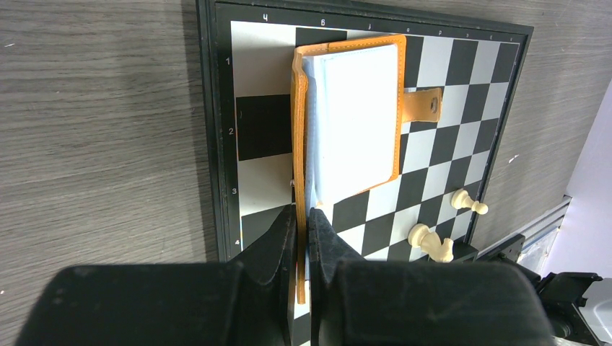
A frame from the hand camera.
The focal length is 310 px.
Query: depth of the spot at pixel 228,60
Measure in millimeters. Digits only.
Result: 153
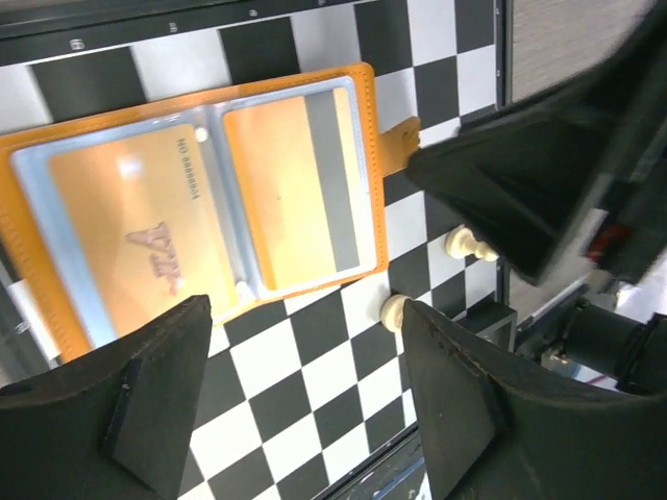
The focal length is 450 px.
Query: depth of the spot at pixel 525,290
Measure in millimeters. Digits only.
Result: 423
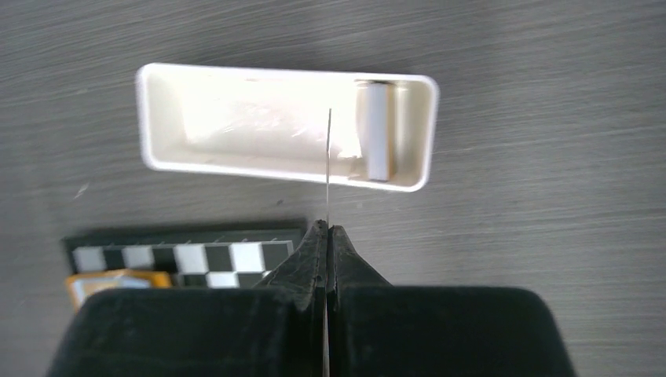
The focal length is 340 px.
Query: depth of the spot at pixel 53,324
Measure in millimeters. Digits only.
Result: 492
